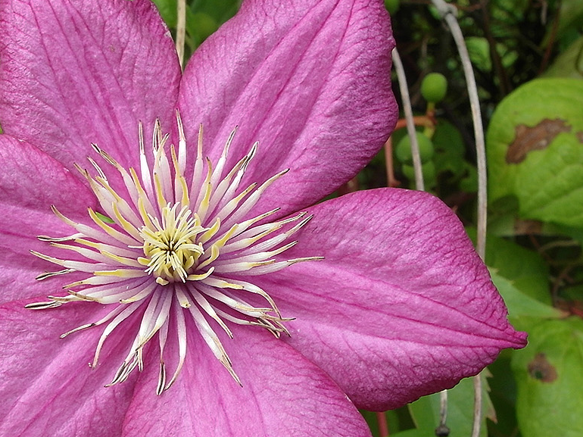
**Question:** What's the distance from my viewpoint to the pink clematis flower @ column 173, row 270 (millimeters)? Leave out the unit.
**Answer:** 208

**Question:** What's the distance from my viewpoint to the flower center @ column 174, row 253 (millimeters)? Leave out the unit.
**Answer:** 206

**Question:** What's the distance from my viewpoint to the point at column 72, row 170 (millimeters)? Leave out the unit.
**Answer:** 213

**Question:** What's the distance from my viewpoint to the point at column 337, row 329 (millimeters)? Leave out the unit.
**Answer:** 203

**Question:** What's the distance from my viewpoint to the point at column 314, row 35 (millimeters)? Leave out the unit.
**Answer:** 207

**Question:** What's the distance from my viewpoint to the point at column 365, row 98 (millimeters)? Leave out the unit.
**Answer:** 205

